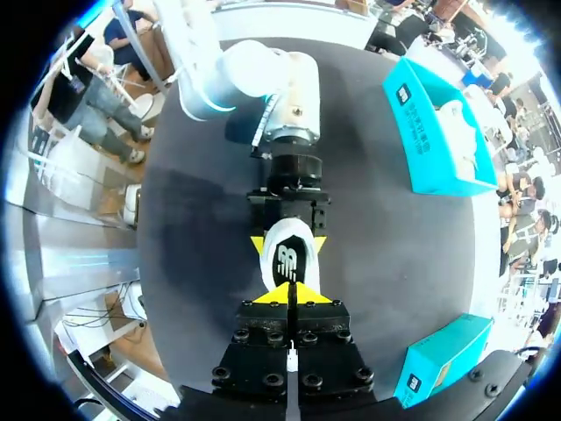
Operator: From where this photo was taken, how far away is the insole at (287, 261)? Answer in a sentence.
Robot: Seen from the camera, the insole at (287, 261) lies at a depth of 288 mm.
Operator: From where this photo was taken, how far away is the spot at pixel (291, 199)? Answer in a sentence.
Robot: Seen from the camera, the spot at pixel (291, 199) lies at a depth of 294 mm.
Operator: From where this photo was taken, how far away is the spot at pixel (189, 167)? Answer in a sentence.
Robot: Seen from the camera, the spot at pixel (189, 167) lies at a depth of 335 mm.
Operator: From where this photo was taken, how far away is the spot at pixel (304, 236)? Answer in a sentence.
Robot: Seen from the camera, the spot at pixel (304, 236) lies at a depth of 230 mm.
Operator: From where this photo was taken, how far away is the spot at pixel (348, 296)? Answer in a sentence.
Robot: Seen from the camera, the spot at pixel (348, 296) lies at a depth of 334 mm.
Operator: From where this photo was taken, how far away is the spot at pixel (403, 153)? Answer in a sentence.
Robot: Seen from the camera, the spot at pixel (403, 153) lies at a depth of 393 mm.
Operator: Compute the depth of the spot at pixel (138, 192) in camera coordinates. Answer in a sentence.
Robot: The distance from the camera to the spot at pixel (138, 192) is 694 mm.
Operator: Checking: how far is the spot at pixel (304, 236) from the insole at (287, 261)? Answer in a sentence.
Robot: The real-world distance between the spot at pixel (304, 236) and the insole at (287, 261) is approximately 78 mm.
